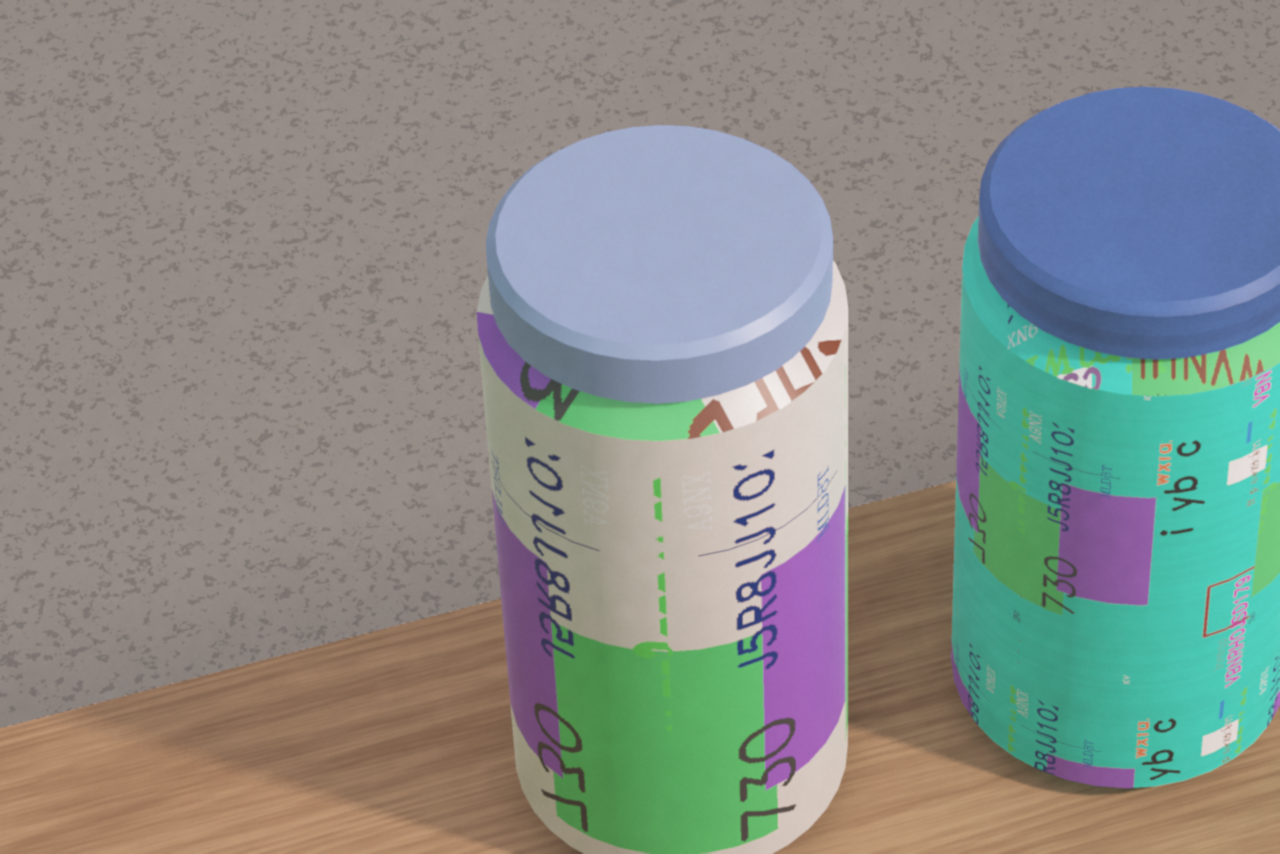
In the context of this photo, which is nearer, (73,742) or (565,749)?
(565,749)

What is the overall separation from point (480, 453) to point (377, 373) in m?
0.089

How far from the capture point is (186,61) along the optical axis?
2.471 m

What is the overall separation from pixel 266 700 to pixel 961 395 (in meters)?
0.175

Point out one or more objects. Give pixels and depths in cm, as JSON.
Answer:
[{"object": "jar", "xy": [670, 491], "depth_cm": 75.8}]

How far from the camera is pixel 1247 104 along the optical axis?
2407mm

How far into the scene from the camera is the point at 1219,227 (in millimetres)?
773

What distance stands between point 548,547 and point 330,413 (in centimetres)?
147.6

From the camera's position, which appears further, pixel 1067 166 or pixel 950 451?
pixel 950 451

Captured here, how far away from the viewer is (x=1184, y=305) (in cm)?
75.9

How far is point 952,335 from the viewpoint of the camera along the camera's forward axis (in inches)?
89.58

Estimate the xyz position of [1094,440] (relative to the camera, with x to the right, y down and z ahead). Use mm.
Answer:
(88, 3, 781)

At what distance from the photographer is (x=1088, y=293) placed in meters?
0.762

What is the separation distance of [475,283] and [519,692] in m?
1.498

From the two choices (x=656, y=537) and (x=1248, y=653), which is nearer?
(x=656, y=537)

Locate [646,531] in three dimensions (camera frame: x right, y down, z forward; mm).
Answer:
(1, 20, 766)

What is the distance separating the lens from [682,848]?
832mm

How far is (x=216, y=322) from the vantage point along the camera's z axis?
2.304 meters
